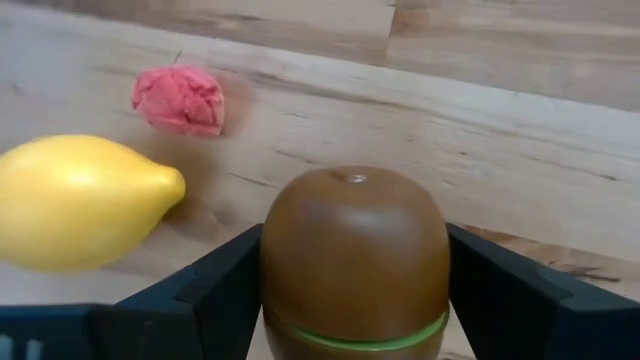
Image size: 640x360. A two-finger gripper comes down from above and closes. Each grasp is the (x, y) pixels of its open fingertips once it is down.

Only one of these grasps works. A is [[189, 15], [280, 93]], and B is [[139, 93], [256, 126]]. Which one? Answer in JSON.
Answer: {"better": "B", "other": "slips"}

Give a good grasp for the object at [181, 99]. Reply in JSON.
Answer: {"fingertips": [[194, 162], [196, 36]]}

